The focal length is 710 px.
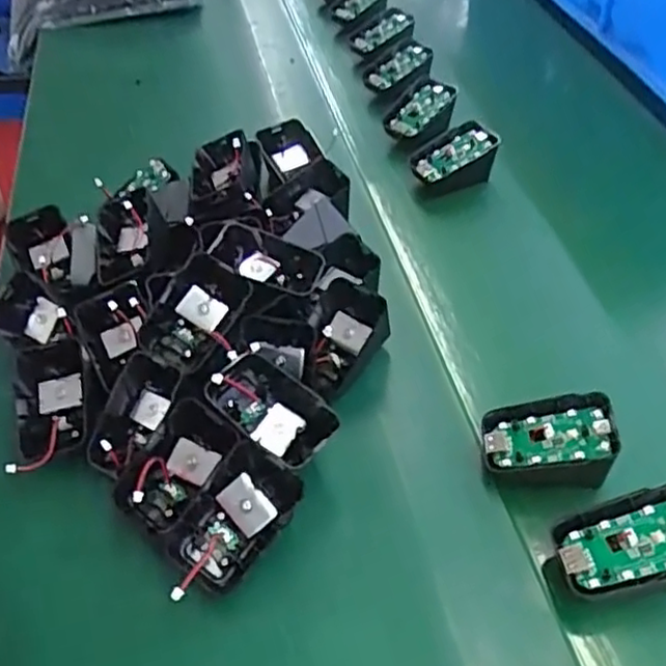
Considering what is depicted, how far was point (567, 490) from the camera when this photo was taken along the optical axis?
1.270ft

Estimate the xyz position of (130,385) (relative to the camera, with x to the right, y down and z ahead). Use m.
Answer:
(-0.120, 0.031, 0.419)

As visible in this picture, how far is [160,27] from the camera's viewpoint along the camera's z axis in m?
0.903

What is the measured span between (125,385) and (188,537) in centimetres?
10.8

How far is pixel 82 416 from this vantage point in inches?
16.34

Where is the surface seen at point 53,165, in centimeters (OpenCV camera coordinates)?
(-39.4, -23.6, 99.7)

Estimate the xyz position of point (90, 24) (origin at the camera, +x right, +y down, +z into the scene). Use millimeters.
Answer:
(-303, -387, 886)

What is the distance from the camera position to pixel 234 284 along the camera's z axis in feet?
1.412

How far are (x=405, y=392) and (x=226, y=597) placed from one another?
0.168m

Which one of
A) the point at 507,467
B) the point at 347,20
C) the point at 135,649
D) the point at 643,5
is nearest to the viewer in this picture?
the point at 135,649

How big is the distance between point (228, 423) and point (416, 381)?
0.135 metres

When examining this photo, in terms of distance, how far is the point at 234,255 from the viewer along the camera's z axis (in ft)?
1.486

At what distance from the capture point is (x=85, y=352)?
0.425 m

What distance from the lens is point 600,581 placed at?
1.094ft

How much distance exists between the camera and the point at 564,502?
382 mm

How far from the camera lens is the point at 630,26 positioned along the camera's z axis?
73.2cm

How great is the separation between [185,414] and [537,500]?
19.7 cm

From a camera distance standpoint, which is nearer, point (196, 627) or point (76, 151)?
point (196, 627)

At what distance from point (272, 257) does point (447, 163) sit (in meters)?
0.202

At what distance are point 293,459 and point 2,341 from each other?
221mm

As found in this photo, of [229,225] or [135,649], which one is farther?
[229,225]

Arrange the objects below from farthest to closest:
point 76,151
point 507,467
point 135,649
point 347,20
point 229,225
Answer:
point 76,151
point 347,20
point 229,225
point 507,467
point 135,649

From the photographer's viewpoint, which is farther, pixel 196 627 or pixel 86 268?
pixel 86 268
